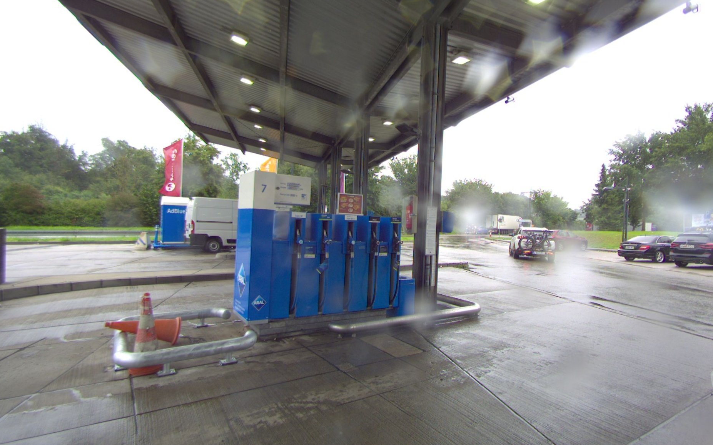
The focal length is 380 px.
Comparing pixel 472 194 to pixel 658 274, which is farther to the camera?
pixel 472 194

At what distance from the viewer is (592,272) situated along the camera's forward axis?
12067mm

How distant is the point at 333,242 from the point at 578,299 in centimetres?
536

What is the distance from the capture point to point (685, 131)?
1722 inches

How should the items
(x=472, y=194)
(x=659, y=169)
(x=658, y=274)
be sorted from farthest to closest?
(x=472, y=194)
(x=659, y=169)
(x=658, y=274)

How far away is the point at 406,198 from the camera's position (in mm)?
6479

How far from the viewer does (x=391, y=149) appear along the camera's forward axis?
22.3 meters

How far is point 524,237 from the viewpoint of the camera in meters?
17.6

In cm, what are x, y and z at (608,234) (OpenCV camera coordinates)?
(2519, 120, 3754)

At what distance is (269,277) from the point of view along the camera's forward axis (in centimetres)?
474

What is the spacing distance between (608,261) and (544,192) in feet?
216

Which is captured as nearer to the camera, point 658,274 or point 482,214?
point 658,274

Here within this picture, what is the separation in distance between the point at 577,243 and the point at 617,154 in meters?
29.0

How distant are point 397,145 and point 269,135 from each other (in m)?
6.75

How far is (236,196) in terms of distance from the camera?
4.95 meters

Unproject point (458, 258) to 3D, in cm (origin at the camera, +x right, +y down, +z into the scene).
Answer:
(377, 128, 1394)

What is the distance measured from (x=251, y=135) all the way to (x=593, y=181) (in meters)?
42.9

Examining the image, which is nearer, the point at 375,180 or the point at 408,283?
the point at 408,283

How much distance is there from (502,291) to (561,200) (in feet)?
254

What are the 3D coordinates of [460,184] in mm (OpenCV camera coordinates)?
(21335, -7568, 77528)

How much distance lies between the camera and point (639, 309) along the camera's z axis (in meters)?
6.91

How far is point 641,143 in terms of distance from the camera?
1899 inches

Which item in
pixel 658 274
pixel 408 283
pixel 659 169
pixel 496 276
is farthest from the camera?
pixel 659 169
